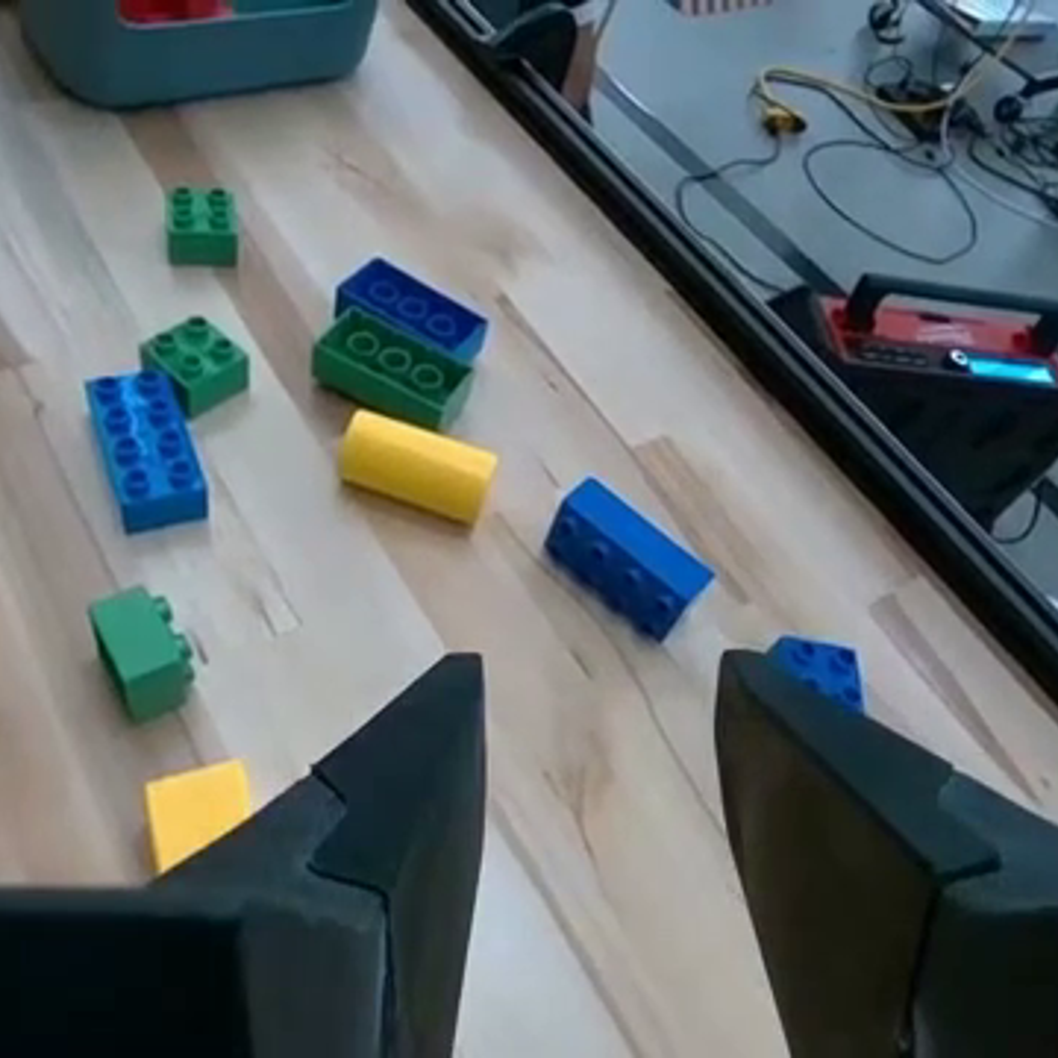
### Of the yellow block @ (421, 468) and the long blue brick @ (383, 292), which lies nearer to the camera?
The yellow block.

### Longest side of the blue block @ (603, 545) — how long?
6.3 centimeters.

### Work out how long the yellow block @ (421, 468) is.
6.0 centimeters.

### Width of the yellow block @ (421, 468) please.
3.0 centimeters.

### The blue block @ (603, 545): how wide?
3.5 centimeters.

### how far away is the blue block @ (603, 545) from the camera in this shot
37.3 centimeters.

